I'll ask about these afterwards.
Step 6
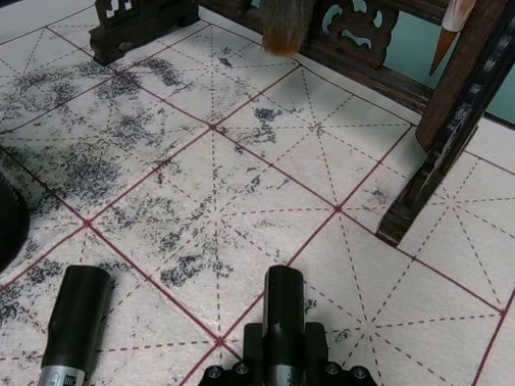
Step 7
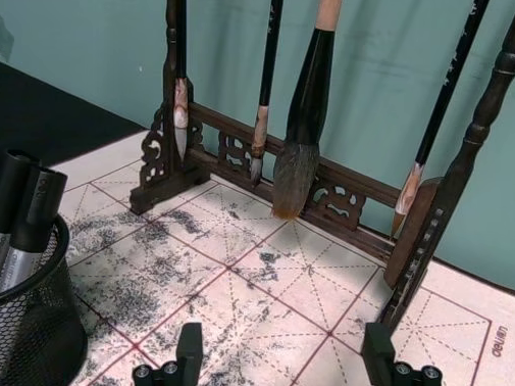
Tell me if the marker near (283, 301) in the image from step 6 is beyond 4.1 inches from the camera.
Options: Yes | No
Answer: Yes
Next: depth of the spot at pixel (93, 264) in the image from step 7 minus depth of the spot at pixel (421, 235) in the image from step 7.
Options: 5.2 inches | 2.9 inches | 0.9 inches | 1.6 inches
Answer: 2.9 inches
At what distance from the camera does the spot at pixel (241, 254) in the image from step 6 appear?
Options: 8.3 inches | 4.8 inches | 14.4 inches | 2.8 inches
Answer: 8.3 inches
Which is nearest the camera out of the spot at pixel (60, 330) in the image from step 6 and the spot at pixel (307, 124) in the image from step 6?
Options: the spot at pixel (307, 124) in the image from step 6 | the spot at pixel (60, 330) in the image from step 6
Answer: the spot at pixel (60, 330) in the image from step 6
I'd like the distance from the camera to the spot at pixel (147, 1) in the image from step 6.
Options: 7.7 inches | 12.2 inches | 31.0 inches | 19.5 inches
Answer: 12.2 inches
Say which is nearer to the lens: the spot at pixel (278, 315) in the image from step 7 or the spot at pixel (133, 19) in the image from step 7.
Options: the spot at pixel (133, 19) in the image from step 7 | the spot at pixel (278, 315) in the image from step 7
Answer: the spot at pixel (278, 315) in the image from step 7
